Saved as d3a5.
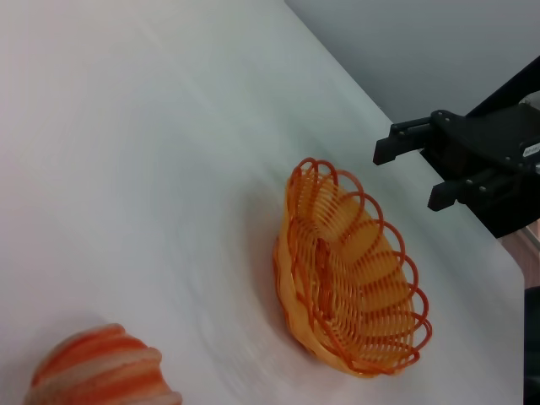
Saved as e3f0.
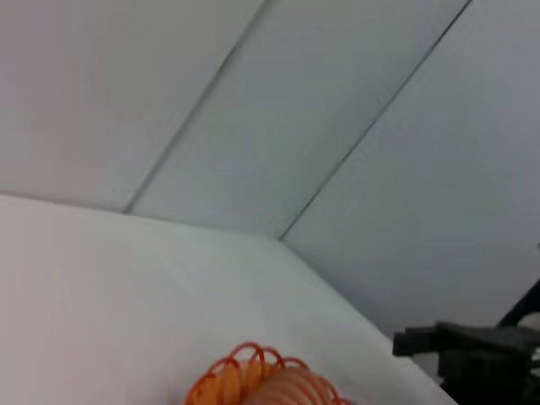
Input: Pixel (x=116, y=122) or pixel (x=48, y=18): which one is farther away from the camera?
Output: Pixel (x=116, y=122) is deeper.
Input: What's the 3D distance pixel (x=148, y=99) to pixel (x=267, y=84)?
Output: It's about 16.5 cm.
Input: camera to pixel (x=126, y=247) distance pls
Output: About 49.9 cm.
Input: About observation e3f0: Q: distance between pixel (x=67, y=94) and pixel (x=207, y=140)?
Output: Estimated: 18.8 cm.
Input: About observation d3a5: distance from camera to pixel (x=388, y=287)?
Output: It's about 38.7 cm away.
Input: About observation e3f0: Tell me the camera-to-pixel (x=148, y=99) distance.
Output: About 48.8 cm from the camera.
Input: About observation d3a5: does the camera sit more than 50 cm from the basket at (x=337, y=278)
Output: Nope
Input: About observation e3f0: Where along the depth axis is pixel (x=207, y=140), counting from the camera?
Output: The depth is 58.6 cm.
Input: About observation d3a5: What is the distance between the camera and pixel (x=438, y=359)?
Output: Estimated at 44.2 cm.
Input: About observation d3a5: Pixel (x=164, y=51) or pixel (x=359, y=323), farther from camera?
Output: Pixel (x=164, y=51), by depth.
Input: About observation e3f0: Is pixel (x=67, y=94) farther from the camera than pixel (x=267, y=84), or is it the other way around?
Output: The farther one is pixel (x=267, y=84).
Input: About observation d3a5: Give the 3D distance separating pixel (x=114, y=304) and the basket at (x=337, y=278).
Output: It comes to 18.3 cm.
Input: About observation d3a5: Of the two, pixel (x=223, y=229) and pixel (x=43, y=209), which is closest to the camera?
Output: The nearer one is pixel (x=43, y=209).
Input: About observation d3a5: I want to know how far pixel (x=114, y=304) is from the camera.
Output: It's about 26.7 cm away.
